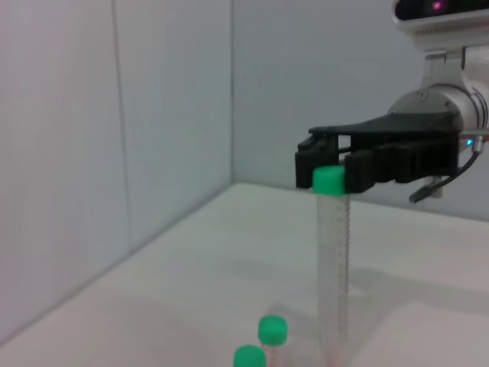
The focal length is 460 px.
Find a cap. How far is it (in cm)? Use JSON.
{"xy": [272, 329], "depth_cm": 32.4}
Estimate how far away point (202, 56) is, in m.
0.80
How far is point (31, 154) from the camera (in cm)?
48.4
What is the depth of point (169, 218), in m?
0.77
